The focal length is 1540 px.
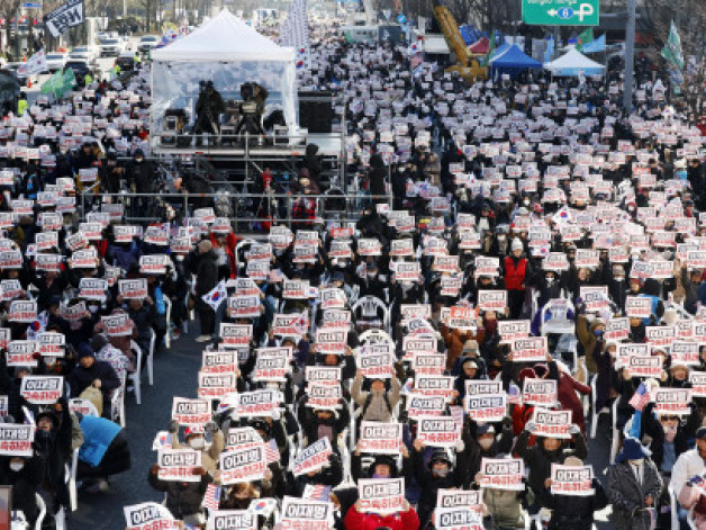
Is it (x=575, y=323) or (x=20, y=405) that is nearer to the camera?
(x=20, y=405)

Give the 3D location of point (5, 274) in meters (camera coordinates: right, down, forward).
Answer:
(-4.45, 0.11, 19.84)

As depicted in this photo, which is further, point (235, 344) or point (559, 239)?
point (559, 239)

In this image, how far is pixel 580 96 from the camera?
2031 inches

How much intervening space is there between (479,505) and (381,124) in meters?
28.9

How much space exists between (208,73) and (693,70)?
27.2 m

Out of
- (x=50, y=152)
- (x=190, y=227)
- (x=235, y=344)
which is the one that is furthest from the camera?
(x=50, y=152)

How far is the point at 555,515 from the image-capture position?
40.2 ft

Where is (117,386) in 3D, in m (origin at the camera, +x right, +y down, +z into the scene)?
(-2.39, 1.23, 15.75)

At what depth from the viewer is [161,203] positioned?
2647 cm

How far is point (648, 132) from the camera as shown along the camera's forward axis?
3751 cm

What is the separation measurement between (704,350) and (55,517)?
692 centimetres

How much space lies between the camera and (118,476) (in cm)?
1518

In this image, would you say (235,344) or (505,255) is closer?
(235,344)

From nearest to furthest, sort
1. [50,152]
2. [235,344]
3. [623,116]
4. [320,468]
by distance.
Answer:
[320,468] → [235,344] → [50,152] → [623,116]

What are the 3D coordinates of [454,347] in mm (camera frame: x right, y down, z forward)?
(1120, 904, 16961)

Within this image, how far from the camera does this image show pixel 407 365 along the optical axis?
1573cm

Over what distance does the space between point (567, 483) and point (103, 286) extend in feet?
27.2

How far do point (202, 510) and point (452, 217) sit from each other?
17.6m

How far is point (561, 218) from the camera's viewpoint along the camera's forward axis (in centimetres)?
2344

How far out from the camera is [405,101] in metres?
47.3

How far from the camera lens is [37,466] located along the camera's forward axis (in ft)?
42.3

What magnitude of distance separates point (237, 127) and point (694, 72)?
27.7 metres
